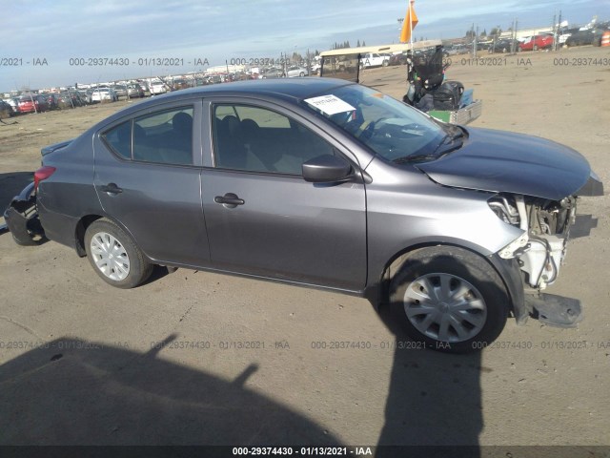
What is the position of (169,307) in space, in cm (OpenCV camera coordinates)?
(-117, 67, 394)

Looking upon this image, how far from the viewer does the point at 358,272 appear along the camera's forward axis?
3168 mm

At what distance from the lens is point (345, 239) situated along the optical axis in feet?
10.2

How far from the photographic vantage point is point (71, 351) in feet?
11.3

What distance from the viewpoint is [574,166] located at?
324cm

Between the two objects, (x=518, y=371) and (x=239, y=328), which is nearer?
(x=518, y=371)

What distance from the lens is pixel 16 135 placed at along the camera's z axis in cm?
1784

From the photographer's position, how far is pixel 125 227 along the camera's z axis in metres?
3.97

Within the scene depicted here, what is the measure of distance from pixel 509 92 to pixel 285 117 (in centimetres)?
1431

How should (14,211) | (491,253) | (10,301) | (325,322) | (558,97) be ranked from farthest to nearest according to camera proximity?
1. (558,97)
2. (14,211)
3. (10,301)
4. (325,322)
5. (491,253)

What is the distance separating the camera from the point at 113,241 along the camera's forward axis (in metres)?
4.12

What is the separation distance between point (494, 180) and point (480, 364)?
1.18m

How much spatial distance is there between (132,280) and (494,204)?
10.3ft

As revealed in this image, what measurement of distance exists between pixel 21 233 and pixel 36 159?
738 cm

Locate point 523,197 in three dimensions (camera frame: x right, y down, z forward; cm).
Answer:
(139, -20, 292)

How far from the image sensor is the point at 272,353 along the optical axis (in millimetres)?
3244

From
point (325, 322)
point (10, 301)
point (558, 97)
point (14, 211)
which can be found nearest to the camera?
point (325, 322)

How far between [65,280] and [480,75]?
74.5 feet

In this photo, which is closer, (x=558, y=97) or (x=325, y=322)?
(x=325, y=322)

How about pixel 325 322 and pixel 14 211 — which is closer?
pixel 325 322

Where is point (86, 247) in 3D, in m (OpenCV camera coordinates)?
(-2.04, 0.17, 4.29)

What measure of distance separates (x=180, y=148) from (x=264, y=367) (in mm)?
1810

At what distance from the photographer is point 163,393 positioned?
2.92 metres
